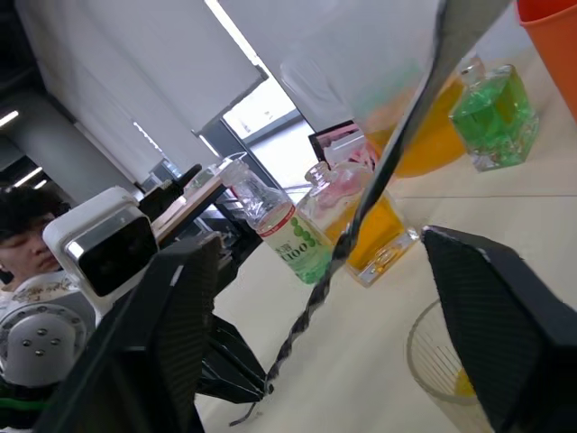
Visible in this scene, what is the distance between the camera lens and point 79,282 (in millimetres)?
186

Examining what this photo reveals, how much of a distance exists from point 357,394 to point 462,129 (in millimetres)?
320

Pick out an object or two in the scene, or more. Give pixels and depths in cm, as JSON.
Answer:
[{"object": "square bottle", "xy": [379, 230], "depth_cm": 40.3}]

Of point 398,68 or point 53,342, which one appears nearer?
point 53,342

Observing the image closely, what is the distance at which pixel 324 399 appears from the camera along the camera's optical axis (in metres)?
0.322

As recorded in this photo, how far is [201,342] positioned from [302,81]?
0.519 meters

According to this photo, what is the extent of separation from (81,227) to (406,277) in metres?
0.315

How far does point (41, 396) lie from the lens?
24.7 centimetres

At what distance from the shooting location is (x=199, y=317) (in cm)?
8.3

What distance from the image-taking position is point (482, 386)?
3.03 inches

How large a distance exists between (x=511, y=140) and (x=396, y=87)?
0.164 m

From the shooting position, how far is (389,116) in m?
0.510

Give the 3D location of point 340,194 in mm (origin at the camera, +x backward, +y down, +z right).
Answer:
(-393, -22, 58)

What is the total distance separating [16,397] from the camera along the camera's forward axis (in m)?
0.244

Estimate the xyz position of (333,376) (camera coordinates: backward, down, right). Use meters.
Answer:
(-0.337, 0.155, 0.044)

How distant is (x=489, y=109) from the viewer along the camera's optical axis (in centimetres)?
39.3

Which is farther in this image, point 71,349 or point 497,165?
point 497,165

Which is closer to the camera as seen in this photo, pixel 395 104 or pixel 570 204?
pixel 570 204
